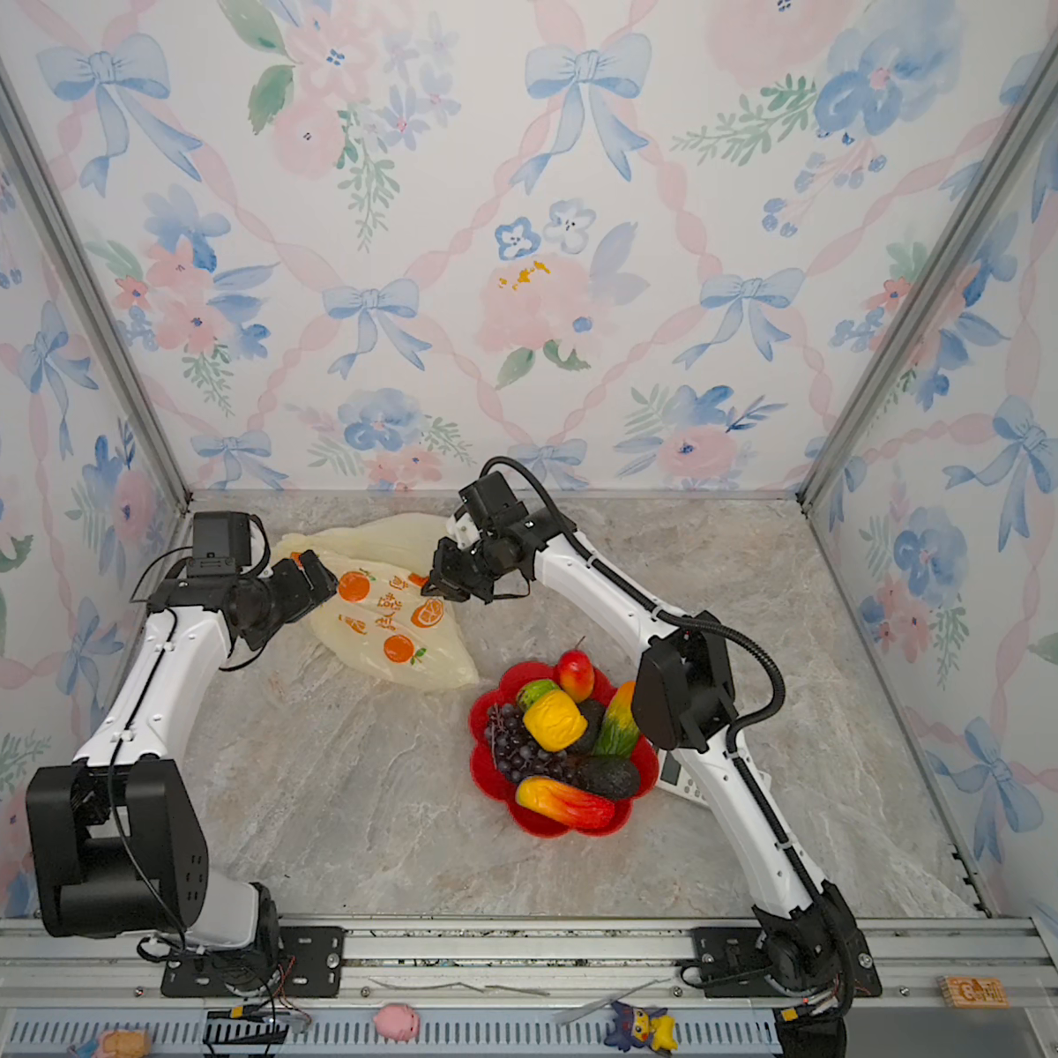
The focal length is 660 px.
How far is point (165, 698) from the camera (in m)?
0.504
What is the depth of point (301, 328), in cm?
102.9
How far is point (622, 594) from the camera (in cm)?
69.5
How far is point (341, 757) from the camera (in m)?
0.917
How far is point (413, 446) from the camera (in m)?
1.204
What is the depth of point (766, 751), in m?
0.937
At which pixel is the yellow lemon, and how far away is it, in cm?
(555, 722), 83.3 cm
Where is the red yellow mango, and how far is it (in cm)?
(555, 799), 81.0 cm
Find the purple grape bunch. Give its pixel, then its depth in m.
(514, 748), 0.883 m
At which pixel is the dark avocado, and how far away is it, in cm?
(613, 775), 82.9 cm
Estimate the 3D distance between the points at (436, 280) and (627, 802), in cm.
77.3
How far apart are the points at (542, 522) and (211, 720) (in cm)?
55.9
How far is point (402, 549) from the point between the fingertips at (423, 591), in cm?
9.6
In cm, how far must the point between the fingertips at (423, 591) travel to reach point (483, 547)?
16.2
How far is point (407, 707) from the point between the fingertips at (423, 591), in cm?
17.4
